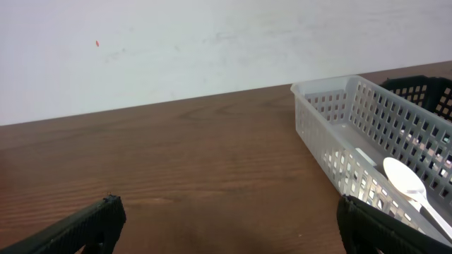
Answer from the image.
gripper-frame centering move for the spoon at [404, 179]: 21.9 centimeters right and 10.9 centimeters down.
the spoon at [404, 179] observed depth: 28.1 centimeters.
